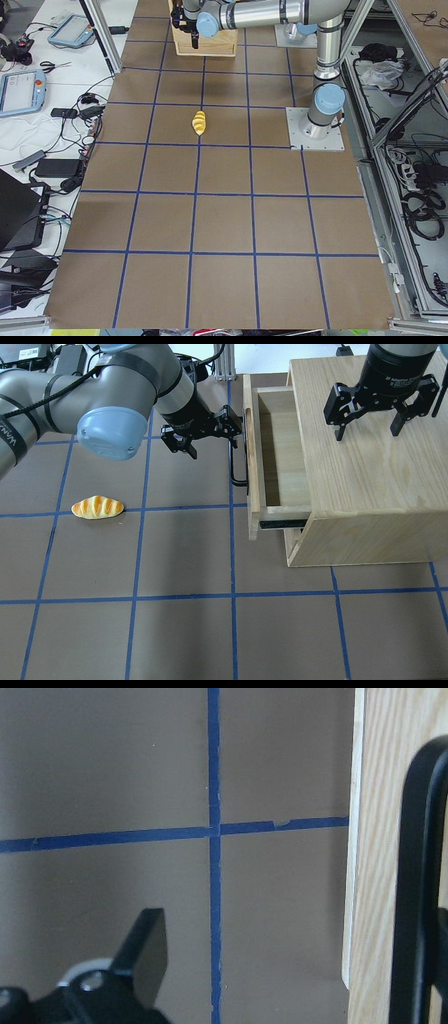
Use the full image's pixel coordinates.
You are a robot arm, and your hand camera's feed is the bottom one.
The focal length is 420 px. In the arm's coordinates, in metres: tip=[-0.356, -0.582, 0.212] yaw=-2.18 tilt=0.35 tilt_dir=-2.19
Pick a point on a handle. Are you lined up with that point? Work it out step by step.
Handle: at (417, 871)
Going straight down, the gripper lands at: (195, 815)
Gap right in the picture ≈ 0.026 m
Gap up in the picture ≈ 0.027 m, ignoring height (the point only appears below the landing spot because of the viewpoint)
Picture right, in the arm's axes = (cos(yaw), sin(yaw)) = (cos(-2.18), sin(-2.18)) = (-0.572, -0.820)
Picture up, in the arm's axes = (-sin(yaw), cos(yaw)) = (0.820, -0.572)
Move = gap right · picture right + gap up · picture up = 0.026 · (-0.572, -0.820) + 0.027 · (0.820, -0.572) = (0.007, -0.037) m
New position = tip + move = (-0.356, -0.582) + (0.007, -0.037) = (-0.349, -0.619) m
Distance to move = √(0.007² + (-0.037)²) = 0.038 m
Lined up (within 0.02 m)? 0.038 ≥ 0.02, so no
